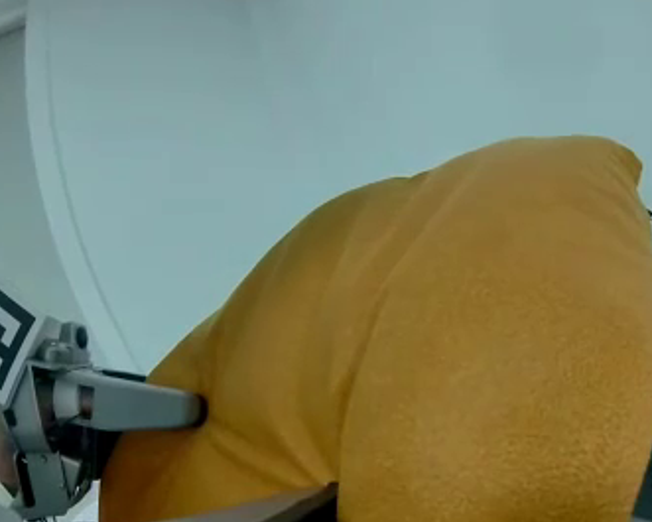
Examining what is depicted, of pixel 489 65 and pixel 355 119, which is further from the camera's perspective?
pixel 355 119

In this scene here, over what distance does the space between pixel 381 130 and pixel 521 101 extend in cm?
46.1

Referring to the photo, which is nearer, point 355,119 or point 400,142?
point 400,142

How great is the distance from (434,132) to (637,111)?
1.646ft

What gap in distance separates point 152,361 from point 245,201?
776mm

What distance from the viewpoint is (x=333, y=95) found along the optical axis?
43.66 inches

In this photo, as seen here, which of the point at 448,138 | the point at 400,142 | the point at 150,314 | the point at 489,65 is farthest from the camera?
the point at 150,314

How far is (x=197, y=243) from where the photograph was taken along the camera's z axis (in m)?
1.31

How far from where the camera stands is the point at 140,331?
119.3 centimetres

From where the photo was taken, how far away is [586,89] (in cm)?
44.0

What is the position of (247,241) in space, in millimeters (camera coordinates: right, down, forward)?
(-349, -91, 1392)

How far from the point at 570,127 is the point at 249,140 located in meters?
1.26

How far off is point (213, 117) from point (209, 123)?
3.3 centimetres

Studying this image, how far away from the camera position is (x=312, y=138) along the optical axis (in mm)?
1254

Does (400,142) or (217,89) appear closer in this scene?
(400,142)

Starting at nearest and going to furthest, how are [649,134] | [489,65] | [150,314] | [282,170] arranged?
[649,134]
[489,65]
[150,314]
[282,170]

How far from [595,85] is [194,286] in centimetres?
144.7

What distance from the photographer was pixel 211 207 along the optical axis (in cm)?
133.7

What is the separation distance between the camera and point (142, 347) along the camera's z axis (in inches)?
46.87

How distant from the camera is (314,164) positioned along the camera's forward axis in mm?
1276

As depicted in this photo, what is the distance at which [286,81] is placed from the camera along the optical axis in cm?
131.0

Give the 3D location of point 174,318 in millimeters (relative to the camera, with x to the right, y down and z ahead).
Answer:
(-645, 211, 1251)

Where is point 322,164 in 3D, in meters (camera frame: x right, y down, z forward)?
(-0.024, -0.385, 1.238)
